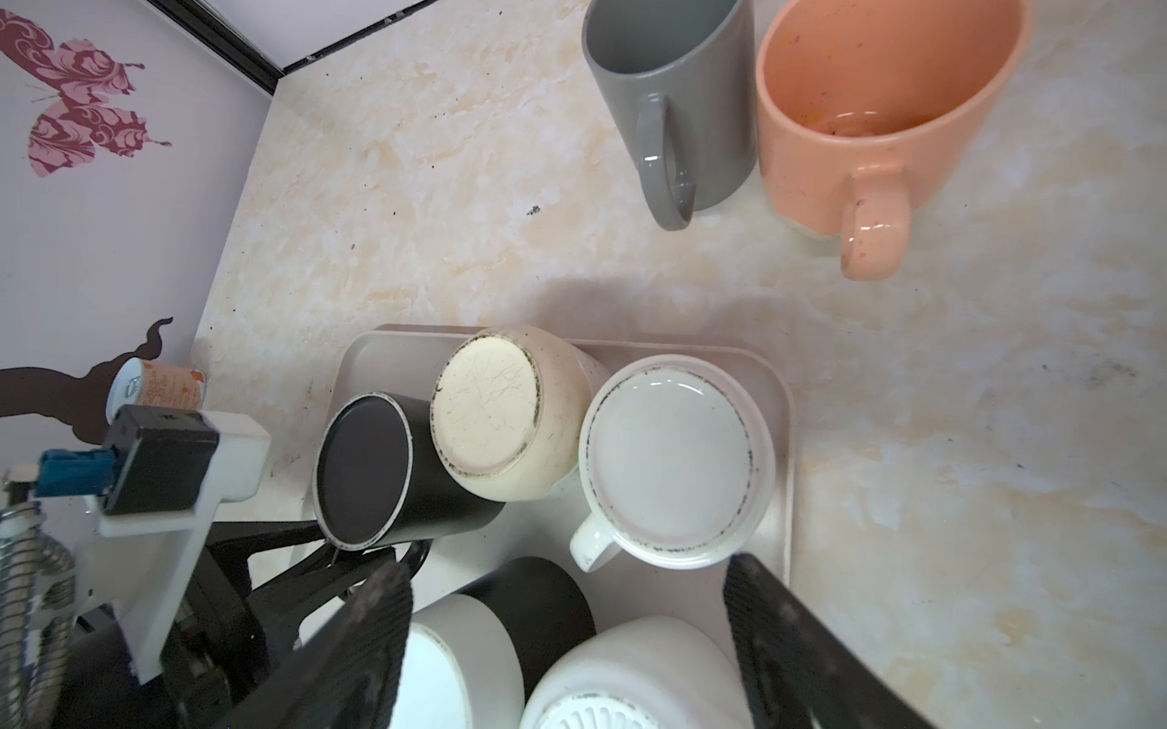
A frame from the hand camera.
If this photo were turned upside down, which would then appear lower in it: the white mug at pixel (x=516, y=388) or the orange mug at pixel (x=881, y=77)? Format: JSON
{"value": "the orange mug"}
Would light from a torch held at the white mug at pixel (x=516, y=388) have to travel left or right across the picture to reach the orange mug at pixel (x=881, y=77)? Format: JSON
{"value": "right"}
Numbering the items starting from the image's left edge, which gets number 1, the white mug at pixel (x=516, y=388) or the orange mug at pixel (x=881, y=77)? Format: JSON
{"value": "the white mug"}
